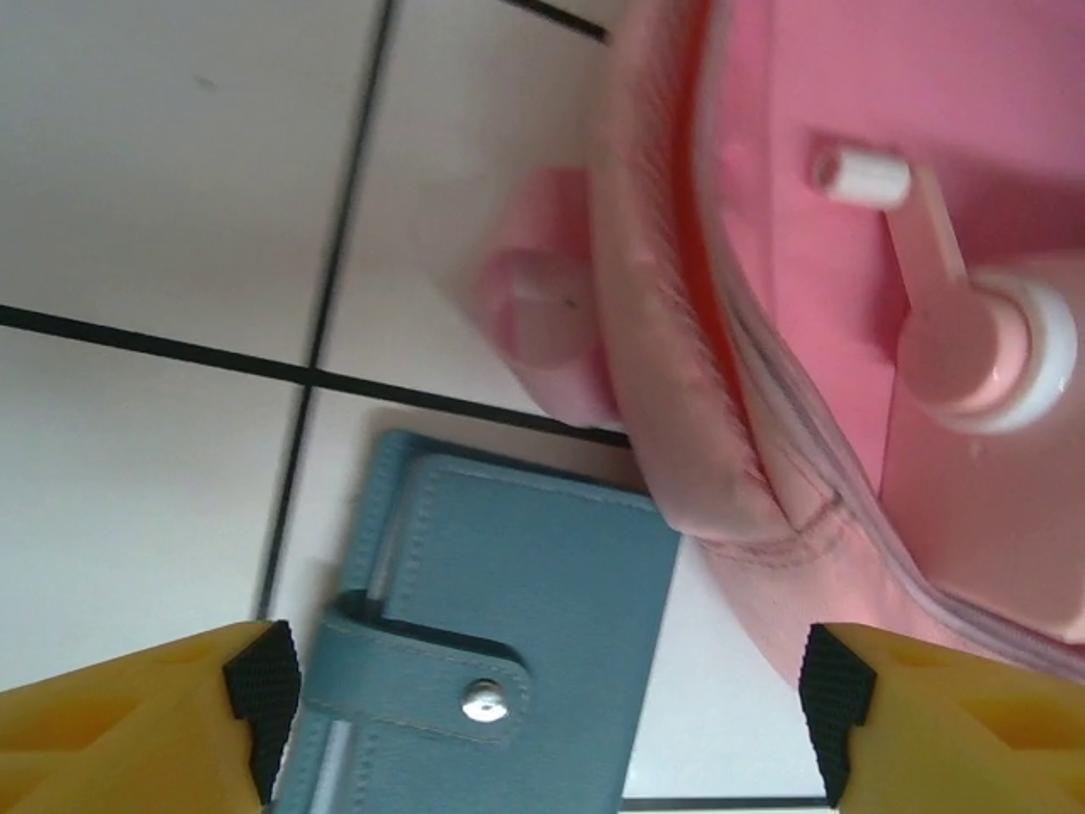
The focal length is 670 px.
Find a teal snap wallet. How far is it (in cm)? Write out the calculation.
Location: (511, 630)
Opposite edges: (323, 619), (645, 694)
Span in pixels = √((645 - 323)² + (694 - 619)²) = 331 px
True span ≈ 8.2 cm
Distance from the camera = focal length × true span / span in pixels = 670 × 8.2 / 331 = 16.6 cm
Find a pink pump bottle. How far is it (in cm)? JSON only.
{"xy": [960, 324], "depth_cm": 14.2}
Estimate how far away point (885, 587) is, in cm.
14.4
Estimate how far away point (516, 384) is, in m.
0.168
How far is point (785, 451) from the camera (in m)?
0.129
